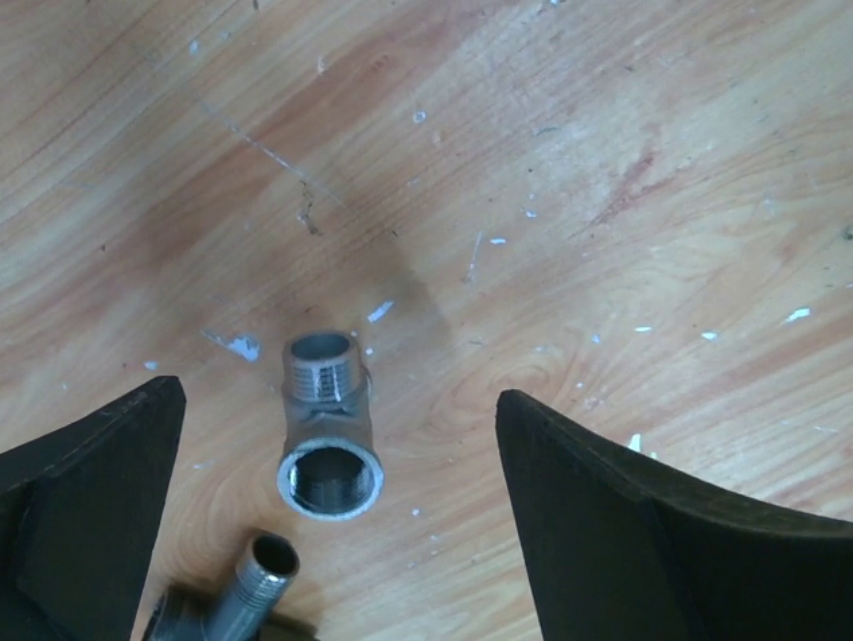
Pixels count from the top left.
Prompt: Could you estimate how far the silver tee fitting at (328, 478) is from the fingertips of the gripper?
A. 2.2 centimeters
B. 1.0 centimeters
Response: A.

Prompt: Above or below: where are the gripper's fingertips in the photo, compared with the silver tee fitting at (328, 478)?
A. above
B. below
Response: A.

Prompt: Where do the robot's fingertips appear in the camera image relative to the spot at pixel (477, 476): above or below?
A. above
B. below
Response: A.

